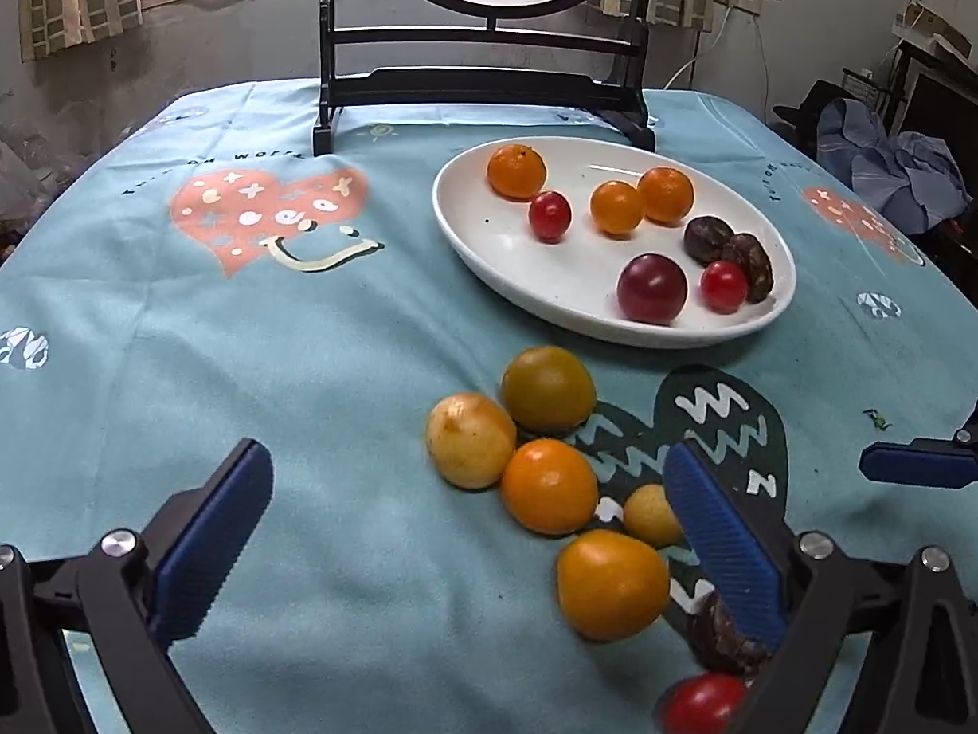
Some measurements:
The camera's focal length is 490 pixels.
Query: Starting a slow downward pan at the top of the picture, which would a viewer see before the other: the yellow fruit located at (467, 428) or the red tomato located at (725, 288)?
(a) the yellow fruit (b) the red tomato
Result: (b)
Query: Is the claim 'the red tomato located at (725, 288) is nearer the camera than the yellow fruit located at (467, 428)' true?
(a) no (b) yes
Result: (a)
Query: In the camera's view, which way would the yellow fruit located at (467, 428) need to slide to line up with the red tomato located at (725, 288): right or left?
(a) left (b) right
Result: (b)
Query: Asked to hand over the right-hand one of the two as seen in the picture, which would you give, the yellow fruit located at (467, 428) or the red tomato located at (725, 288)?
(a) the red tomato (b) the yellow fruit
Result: (a)
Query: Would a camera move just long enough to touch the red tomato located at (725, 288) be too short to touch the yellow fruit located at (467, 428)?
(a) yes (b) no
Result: (b)
